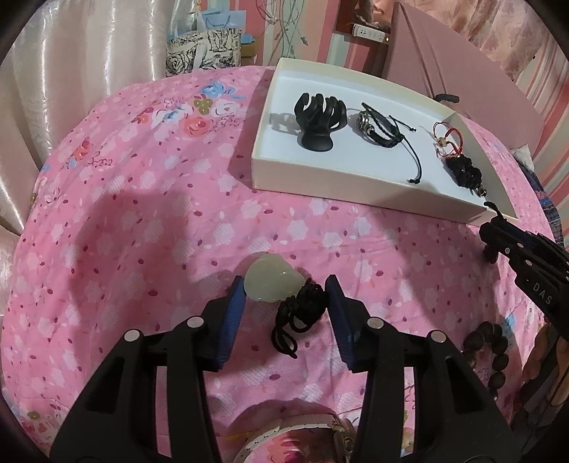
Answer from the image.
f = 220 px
What depth would a depth sensor at the camera report for the pale jade pendant near (269, 282)? No need to be exact. -> I'd say 12cm.
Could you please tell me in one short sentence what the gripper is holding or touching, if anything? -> The gripper's dark fingertips are at a pale, rounded ornament with a black knotted cord.
How far does the pink floral bedspread near (124, 213) sit from the pale jade pendant near (269, 282)? No need to be exact. -> They're about 13cm apart.
the depth at the pink floral bedspread near (124, 213)? No need to be exact. -> Looks like 14cm.
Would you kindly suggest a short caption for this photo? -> Sorting corded trinkets on pink floral fabric
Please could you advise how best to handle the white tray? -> Keep it level so nothing spills out
Compute the depth difference, the surface at (186, 227) minus the surface at (161, 326). No need to be exact. -> The surface at (186, 227) is 3cm farther back.
